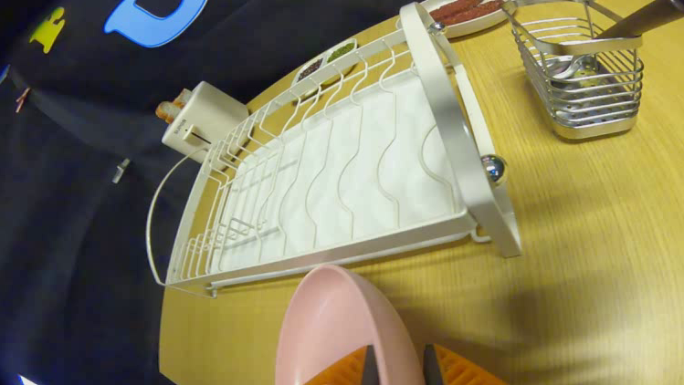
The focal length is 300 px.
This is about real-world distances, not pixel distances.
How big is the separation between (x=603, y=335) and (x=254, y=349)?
341 mm

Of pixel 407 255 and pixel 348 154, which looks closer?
pixel 407 255

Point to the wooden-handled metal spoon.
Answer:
(630, 23)

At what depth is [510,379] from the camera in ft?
0.413

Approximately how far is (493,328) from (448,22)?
45.9cm

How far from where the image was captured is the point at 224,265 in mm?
420

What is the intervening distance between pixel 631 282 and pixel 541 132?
15.4 centimetres

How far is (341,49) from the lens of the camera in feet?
1.743

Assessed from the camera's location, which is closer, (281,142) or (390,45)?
(390,45)

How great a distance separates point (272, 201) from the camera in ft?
1.333

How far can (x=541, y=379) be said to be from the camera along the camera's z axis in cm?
11.3

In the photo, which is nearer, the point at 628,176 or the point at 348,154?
the point at 628,176

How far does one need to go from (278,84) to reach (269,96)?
0.154 ft

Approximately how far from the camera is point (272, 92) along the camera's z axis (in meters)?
0.692

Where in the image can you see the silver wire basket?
(594, 87)

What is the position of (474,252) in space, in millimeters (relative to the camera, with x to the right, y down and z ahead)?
(93, 48, 193)

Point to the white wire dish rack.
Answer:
(347, 164)

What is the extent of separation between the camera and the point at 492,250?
0.183m

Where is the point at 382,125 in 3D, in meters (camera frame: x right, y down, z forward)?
(0.043, -0.088, 0.329)

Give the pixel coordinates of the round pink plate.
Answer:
(338, 328)

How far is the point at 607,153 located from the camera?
0.507ft
